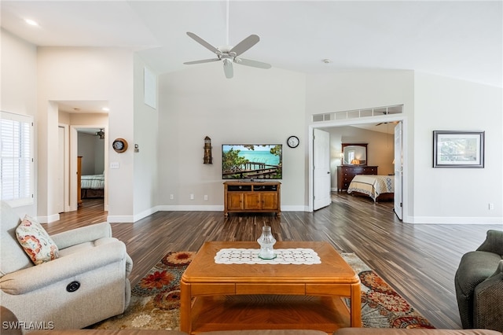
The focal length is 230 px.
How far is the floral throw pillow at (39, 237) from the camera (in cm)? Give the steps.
Opposite edges: (24, 215), (55, 259)
Actual size ≈ 36.4 cm
Size in the image = √((55 - 24)² + (259 - 215)²) = 54 px
Depth = focal length · actual size / size in the image = 230 · 36.4 / 54 = 155.0 cm
